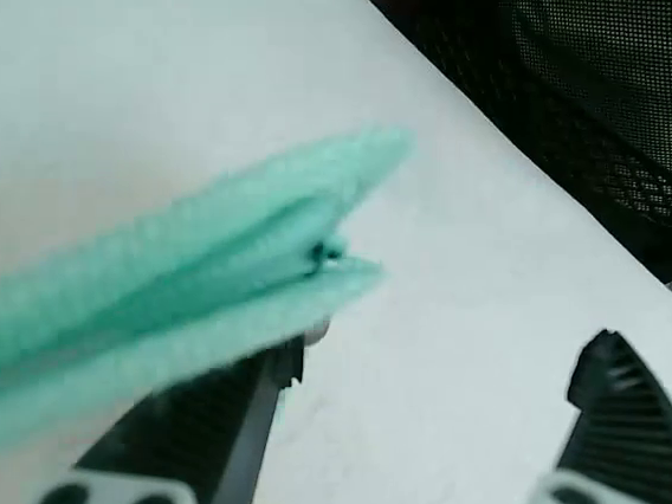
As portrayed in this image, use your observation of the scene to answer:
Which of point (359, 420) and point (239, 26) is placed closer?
point (359, 420)

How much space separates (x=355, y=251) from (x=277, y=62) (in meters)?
0.14

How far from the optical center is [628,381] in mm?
103

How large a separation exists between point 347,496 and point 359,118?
0.750 ft

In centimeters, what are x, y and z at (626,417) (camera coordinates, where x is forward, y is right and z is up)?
(9.4, 4.9, -2.8)

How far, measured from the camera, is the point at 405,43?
40.8 centimetres

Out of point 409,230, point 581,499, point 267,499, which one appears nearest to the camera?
point 581,499

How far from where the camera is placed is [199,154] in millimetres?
306

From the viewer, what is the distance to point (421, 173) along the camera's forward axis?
35.2 centimetres

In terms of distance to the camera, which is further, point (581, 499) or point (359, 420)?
point (359, 420)

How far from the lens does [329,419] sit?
25.9 cm

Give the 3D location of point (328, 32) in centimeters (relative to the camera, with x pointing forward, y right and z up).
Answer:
(38.6, -0.6, 15.8)

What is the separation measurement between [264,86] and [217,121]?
45mm

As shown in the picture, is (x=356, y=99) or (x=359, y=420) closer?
(x=359, y=420)

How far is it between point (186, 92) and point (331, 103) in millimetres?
94

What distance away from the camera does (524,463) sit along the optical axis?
28.2 cm

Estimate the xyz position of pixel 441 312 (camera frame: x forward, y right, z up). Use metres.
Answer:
(0.308, 0.060, -0.035)

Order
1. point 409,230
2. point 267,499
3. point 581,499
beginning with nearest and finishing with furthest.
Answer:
1. point 581,499
2. point 267,499
3. point 409,230

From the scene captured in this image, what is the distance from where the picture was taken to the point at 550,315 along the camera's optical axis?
0.33 meters

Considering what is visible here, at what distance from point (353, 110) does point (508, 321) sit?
167 mm

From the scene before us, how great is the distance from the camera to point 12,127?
27.8 cm

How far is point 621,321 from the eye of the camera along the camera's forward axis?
34.6 centimetres
